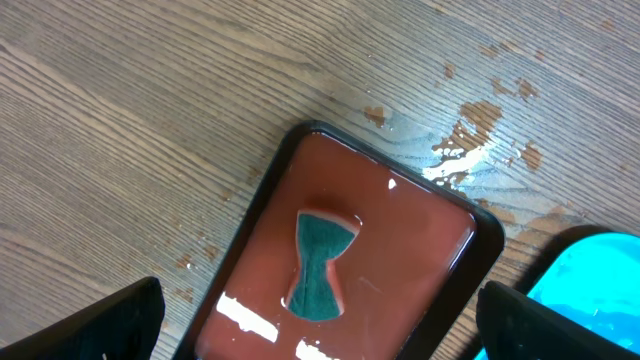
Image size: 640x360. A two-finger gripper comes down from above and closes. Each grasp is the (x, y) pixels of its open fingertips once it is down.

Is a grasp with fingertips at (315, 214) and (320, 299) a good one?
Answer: No

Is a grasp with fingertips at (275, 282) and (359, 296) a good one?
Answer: Yes

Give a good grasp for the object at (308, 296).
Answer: [[285, 252], [351, 265]]

